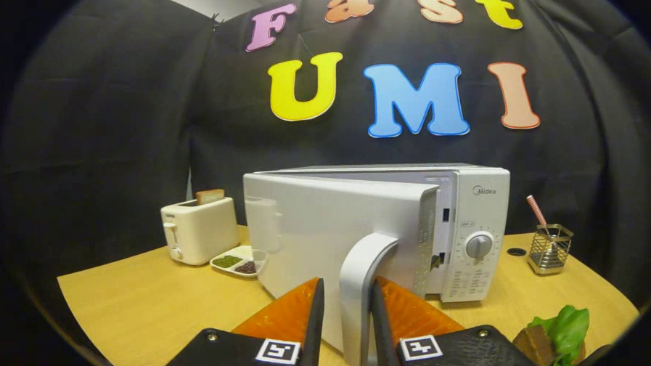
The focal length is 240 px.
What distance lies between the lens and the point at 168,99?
0.878 m

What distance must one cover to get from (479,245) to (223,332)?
0.310 metres

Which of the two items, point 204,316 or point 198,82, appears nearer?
point 204,316

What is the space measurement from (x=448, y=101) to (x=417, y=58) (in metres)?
0.213

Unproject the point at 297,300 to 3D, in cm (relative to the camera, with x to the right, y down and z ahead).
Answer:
(-1.6, 7.1, 11.2)

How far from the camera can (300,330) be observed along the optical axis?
0.273 feet

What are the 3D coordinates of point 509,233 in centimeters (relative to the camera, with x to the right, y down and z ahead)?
(59.4, 18.9, 59.1)

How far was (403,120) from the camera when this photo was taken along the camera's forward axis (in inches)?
28.04

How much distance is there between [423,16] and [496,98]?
472mm

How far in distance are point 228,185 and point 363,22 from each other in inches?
38.02

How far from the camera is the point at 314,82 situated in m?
0.821

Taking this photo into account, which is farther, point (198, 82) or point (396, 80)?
point (198, 82)

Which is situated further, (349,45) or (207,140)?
(207,140)

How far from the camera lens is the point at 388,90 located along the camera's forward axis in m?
0.721

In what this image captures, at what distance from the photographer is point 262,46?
0.905m

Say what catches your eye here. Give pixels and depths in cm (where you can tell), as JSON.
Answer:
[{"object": "microwave", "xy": [456, 220], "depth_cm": 27.3}, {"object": "door handle", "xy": [362, 294]}, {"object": "table", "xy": [128, 308]}, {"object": "food", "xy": [559, 337]}]

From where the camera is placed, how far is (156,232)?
0.863 m

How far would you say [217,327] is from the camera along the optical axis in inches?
11.29
